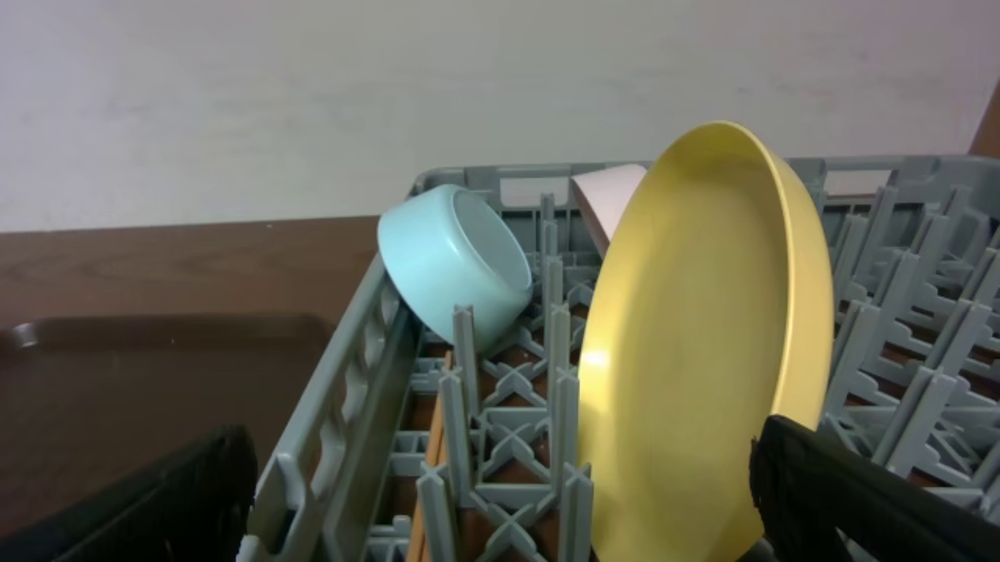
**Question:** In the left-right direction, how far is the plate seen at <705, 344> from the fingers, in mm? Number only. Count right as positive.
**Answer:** +84

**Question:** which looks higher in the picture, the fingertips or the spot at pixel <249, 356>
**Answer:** the spot at pixel <249, 356>

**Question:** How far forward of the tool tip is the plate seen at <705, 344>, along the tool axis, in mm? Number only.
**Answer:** 104

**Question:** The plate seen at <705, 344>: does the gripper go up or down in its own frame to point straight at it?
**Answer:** down

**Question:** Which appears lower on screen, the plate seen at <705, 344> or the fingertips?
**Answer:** the fingertips

